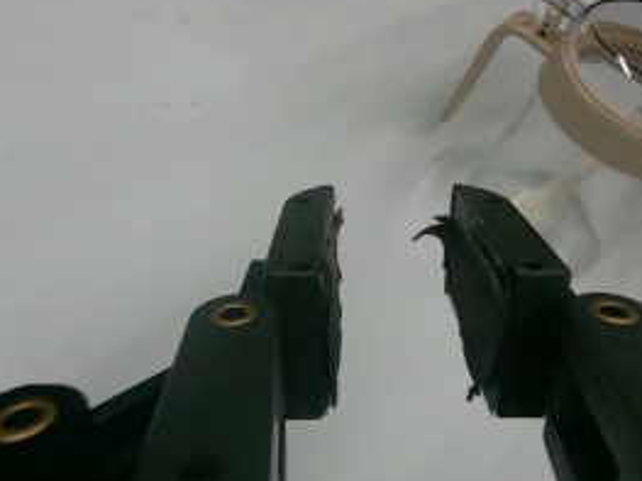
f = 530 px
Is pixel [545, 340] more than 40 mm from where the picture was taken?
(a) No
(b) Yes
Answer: b
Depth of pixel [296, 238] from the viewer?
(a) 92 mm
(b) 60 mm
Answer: a
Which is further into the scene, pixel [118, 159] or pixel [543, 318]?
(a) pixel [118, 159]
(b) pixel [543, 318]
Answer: a
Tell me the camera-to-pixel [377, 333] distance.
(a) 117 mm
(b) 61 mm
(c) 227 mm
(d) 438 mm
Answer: c
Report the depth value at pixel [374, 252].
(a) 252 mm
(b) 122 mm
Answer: a
